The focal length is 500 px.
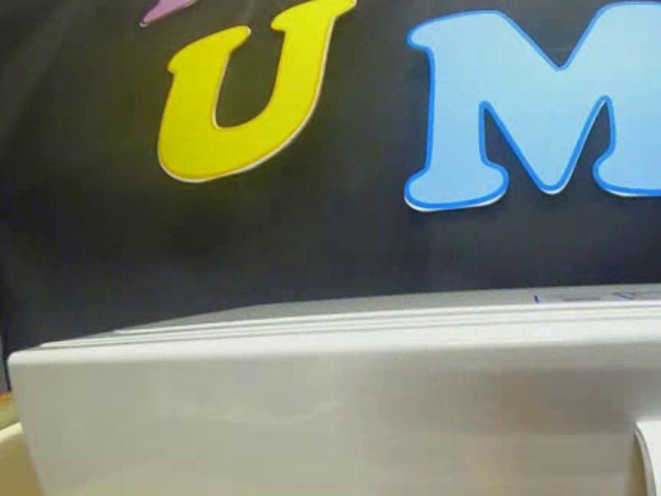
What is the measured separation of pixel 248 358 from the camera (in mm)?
153

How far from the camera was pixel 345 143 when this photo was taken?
586 millimetres

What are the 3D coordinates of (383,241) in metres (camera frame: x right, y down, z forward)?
(0.057, -0.008, 0.550)

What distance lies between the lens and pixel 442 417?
12.7 cm

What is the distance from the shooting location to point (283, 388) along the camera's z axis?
5.79 inches

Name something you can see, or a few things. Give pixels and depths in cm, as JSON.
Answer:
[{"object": "white microwave", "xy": [404, 470], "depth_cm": 13.0}]

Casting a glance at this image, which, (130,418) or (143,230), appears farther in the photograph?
(143,230)

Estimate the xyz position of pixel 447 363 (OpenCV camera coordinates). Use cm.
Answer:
(3.1, 3.5, 12.8)

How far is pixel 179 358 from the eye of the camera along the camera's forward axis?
0.165 meters

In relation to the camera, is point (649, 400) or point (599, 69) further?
point (599, 69)

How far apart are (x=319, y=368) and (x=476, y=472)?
57 mm

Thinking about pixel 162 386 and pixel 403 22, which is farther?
pixel 403 22

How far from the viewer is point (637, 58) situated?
1.478 feet

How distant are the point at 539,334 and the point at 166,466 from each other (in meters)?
0.144

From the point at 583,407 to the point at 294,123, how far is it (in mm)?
566

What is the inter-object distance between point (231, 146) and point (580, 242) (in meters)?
0.453

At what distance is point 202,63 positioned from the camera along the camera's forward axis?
706mm

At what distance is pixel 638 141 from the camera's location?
17.25 inches
